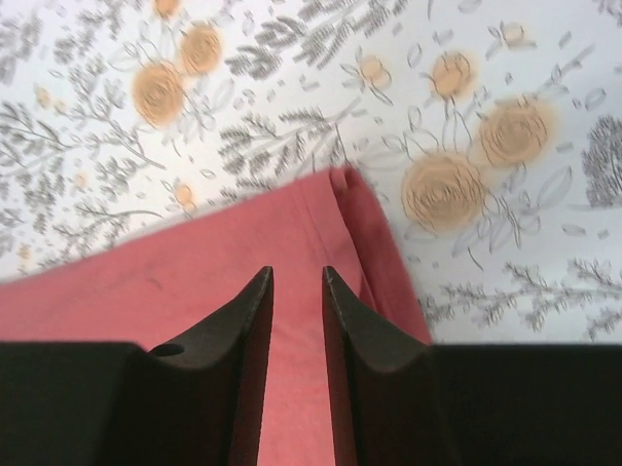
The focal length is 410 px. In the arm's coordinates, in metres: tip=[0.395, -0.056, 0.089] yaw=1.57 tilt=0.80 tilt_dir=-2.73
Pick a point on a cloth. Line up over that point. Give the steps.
Cloth: pixel (141, 292)
Going straight down, the gripper lands at: (352, 239)
Offset right in the picture ≈ -0.155 m
Offset up in the picture ≈ -0.051 m
Picture right, in the arm's axes = (cos(yaw), sin(yaw)) = (cos(1.57), sin(1.57)) = (0.001, 1.000)
Picture up, in the arm's axes = (-sin(yaw), cos(yaw)) = (-1.000, 0.001)
Move = offset right × picture right + offset up × picture up = -0.155 × (0.001, 1.000) + (-0.051) × (-1.000, 0.001) = (0.051, -0.155) m
Goal = tip + move = (0.395, -0.056) + (0.051, -0.155) = (0.446, -0.211) m
Length of the move = √(0.051² + (-0.155)²) = 0.163 m
Lined up to begin with (within 0.02 m)? 0.163 ≥ 0.02, so no
